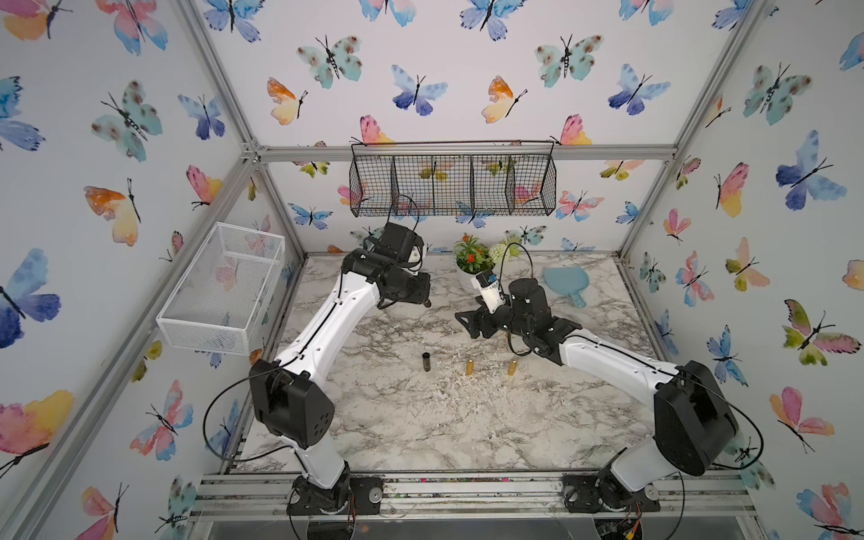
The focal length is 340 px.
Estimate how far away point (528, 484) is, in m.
0.776
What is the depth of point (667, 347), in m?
1.040
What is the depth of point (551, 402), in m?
0.892
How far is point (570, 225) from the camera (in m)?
1.172
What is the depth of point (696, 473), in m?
0.449
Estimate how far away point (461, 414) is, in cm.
87.6
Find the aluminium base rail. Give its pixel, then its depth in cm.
(220, 495), 76.3 cm
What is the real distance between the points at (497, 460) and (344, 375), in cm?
45.9
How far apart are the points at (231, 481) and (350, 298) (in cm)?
61.5
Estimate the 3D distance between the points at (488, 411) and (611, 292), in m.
0.594
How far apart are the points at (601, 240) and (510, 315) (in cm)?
70.3
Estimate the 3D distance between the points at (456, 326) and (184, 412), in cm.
69.0
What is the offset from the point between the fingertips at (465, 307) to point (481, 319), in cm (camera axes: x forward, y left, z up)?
-10.3, -3.0, -1.9
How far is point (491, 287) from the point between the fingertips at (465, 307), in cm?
13.1
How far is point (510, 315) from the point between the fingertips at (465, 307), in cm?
14.7
